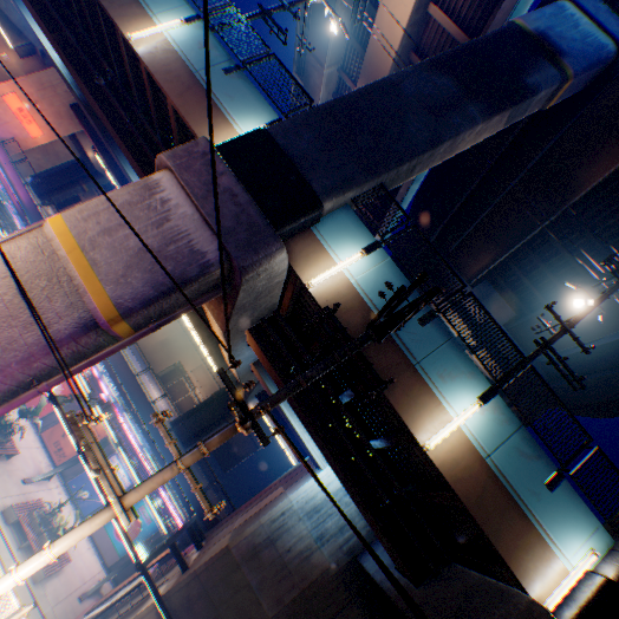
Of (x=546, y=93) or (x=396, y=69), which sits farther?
(x=396, y=69)

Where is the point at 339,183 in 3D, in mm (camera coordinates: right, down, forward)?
(854, -3503, 10621)

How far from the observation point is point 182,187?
9922 mm

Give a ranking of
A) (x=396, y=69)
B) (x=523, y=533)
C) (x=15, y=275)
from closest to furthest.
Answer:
(x=15, y=275)
(x=523, y=533)
(x=396, y=69)

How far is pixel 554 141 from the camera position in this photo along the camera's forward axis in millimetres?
17367

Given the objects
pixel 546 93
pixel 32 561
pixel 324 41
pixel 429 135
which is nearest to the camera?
pixel 32 561

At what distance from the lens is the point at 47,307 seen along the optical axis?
8.52 m

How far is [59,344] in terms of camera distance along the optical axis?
8.36 metres

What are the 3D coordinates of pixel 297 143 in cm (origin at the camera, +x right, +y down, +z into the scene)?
(-34, -473, 1092)

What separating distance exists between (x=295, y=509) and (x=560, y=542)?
411 inches

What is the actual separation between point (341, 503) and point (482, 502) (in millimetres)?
9044

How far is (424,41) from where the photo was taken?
822 inches

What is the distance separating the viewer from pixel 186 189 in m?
9.83

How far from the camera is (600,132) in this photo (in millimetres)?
15646

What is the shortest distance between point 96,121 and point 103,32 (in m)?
8.70

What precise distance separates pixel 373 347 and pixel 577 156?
1480 cm

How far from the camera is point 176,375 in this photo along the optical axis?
51306 millimetres

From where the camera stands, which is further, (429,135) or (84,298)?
(429,135)

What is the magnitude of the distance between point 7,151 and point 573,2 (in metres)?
43.5

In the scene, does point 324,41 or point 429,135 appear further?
point 324,41

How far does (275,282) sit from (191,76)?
7.28 m

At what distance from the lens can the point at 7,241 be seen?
9379 millimetres

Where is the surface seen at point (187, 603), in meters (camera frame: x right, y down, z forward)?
(-4.76, 11.47, 14.60)
